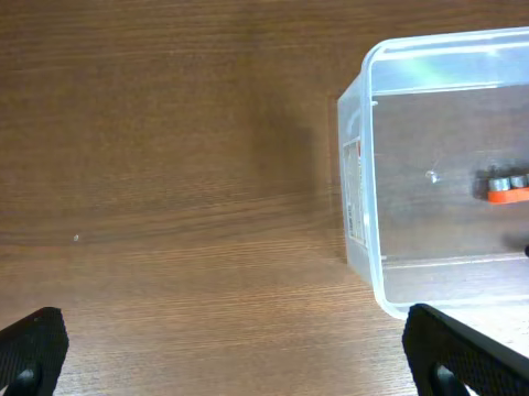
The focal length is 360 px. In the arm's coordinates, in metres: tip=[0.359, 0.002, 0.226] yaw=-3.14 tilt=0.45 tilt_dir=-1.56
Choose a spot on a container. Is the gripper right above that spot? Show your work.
Container: pixel (457, 237)
Going straight down, the gripper lands at: (237, 235)
Error right in the picture ≈ 0.205 m
Error up in the picture ≈ 0.000 m
Picture right, in the arm's axes = (cos(yaw), sin(yaw)) = (cos(-3.14), sin(-3.14)) = (-1.000, -0.002)
Picture up, in the arm's axes = (-sin(yaw), cos(yaw)) = (0.002, -1.000)
Move = error right · picture right + error up · picture up = 0.205 · (-1.000, -0.002) + 0.000 · (0.002, -1.000) = (-0.205, 0.000) m
New position = tip + move = (0.359, 0.002) + (-0.205, 0.000) = (0.154, 0.002) m
Distance to move = √((-0.205)² + 0.000²) = 0.205 m
Lined up (within 0.02 m)? 0.205 ≥ 0.02, so no
